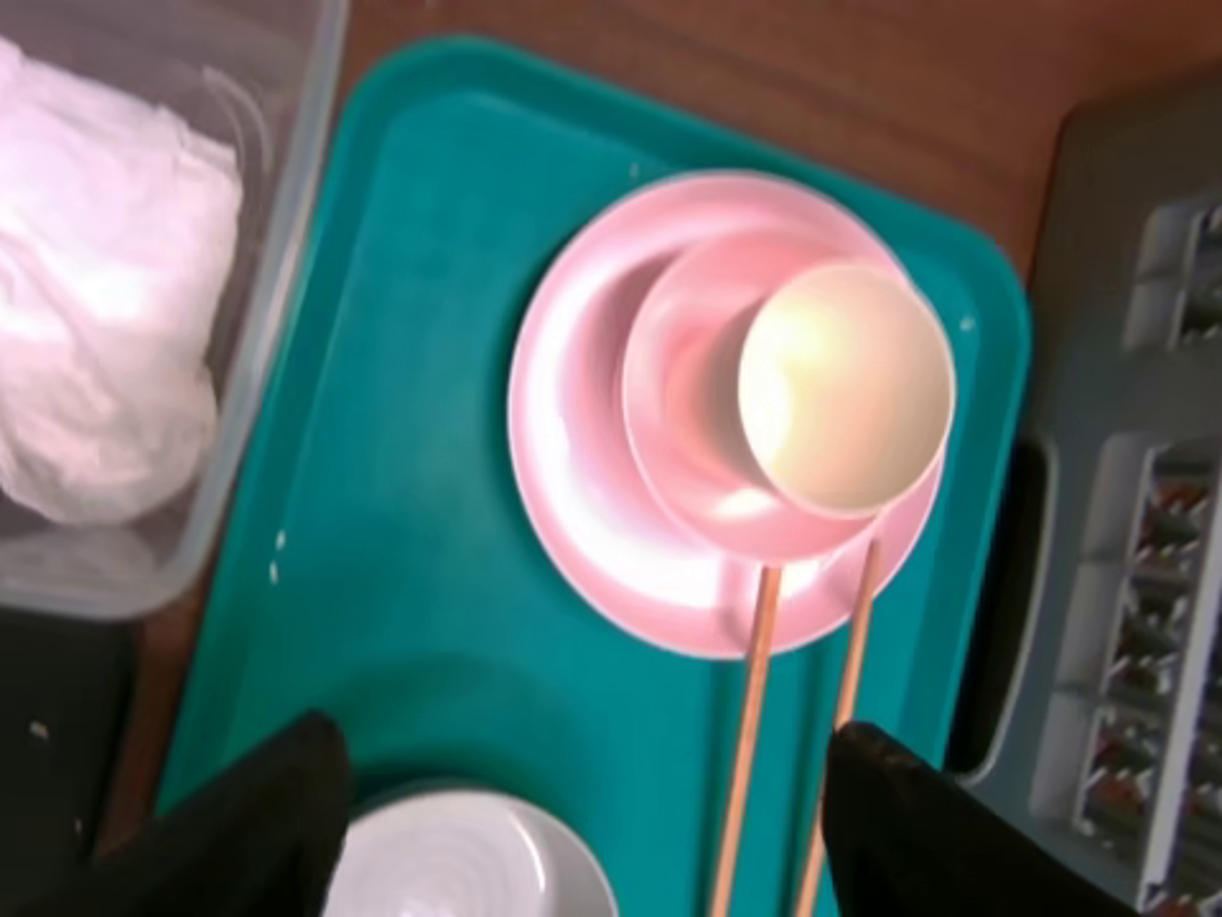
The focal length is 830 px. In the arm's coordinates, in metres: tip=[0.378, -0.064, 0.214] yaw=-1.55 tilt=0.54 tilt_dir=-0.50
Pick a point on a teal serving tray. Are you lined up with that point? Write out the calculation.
Teal serving tray: pixel (398, 620)
Going straight down, the gripper lands at: (417, 553)
Offset right in the picture ≈ -0.007 m
Offset up in the picture ≈ -0.025 m
Picture right, in the arm's axes = (cos(yaw), sin(yaw)) = (cos(-1.55), sin(-1.55)) = (0.021, -1.000)
Picture up, in the arm's axes = (-sin(yaw), cos(yaw)) = (1.000, 0.021)
Move = offset right * picture right + offset up * picture up = -0.007 * (0.021, -1.000) + (-0.025) * (1.000, 0.021) = (-0.025, 0.006) m
New position = tip + move = (0.378, -0.064) + (-0.025, 0.006) = (0.353, -0.058) m
Length of the move = sqrt((-0.025)^2 + 0.006^2) = 0.026 m
Lined up (within 0.02 m)? 0.026 >= 0.02, so no
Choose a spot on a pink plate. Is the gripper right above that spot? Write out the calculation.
Pink plate: pixel (665, 584)
Going straight down, the gripper lands at: (417, 553)
Offset right in the picture ≈ 0.095 m
Offset up in the picture ≈ -0.014 m
Picture right, in the arm's axes = (cos(yaw), sin(yaw)) = (cos(-1.55), sin(-1.55)) = (0.021, -1.000)
Picture up, in the arm's axes = (-sin(yaw), cos(yaw)) = (1.000, 0.021)
Move = offset right * picture right + offset up * picture up = 0.095 * (0.021, -1.000) + (-0.014) * (1.000, 0.021) = (-0.012, -0.095) m
New position = tip + move = (0.378, -0.064) + (-0.012, -0.095) = (0.366, -0.159) m
Length of the move = sqrt((-0.012)^2 + (-0.095)^2) = 0.096 m
Lined up (within 0.02 m)? 0.096 >= 0.02, so no
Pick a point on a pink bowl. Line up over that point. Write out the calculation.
Pink bowl: pixel (726, 276)
Going straight down, the gripper lands at: (417, 553)
Offset right in the picture ≈ 0.104 m
Offset up in the picture ≈ 0.101 m
Picture right, in the arm's axes = (cos(yaw), sin(yaw)) = (cos(-1.55), sin(-1.55)) = (0.021, -1.000)
Picture up, in the arm's axes = (-sin(yaw), cos(yaw)) = (1.000, 0.021)
Move = offset right * picture right + offset up * picture up = 0.104 * (0.021, -1.000) + 0.101 * (1.000, 0.021) = (0.103, -0.102) m
New position = tip + move = (0.378, -0.064) + (0.103, -0.102) = (0.481, -0.166) m
Length of the move = sqrt(0.103^2 + (-0.102)^2) = 0.145 m
Already lined up (within 0.02 m)? 0.145 >= 0.02, so no
